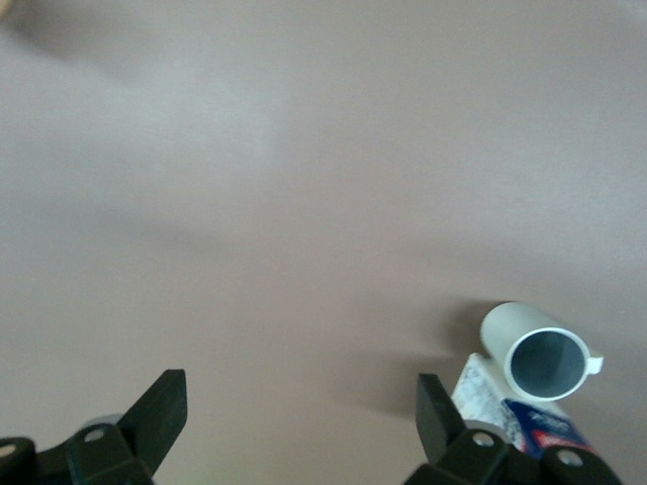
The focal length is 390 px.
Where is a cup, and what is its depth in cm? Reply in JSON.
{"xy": [544, 361], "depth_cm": 46.0}
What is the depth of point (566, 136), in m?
0.452
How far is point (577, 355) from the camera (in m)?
0.418
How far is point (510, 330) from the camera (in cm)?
43.4
